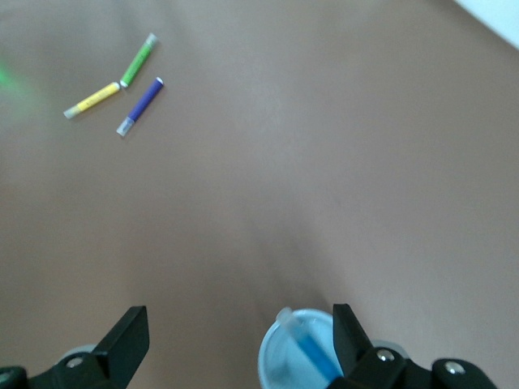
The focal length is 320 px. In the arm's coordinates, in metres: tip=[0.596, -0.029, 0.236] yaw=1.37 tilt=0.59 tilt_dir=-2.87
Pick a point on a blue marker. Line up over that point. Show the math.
Blue marker: pixel (314, 356)
Going straight down, the gripper lands at: (295, 317)
Error right in the picture ≈ 0.010 m
Error up in the picture ≈ -0.036 m
Picture right, in the arm's axes = (cos(yaw), sin(yaw)) = (cos(1.37), sin(1.37)) = (0.199, 0.980)
Picture up, in the arm's axes = (-sin(yaw), cos(yaw)) = (-0.980, 0.199)
Move = error right * picture right + error up * picture up = 0.010 * (0.199, 0.980) + (-0.036) * (-0.980, 0.199) = (0.037, 0.003) m
Target = tip + move = (0.596, -0.029) + (0.037, 0.003) = (0.633, -0.026) m
Length of the move = sqrt(0.037^2 + 0.003^2) = 0.037 m
Lined up before the move (within 0.02 m)? 0.037 >= 0.02, so no
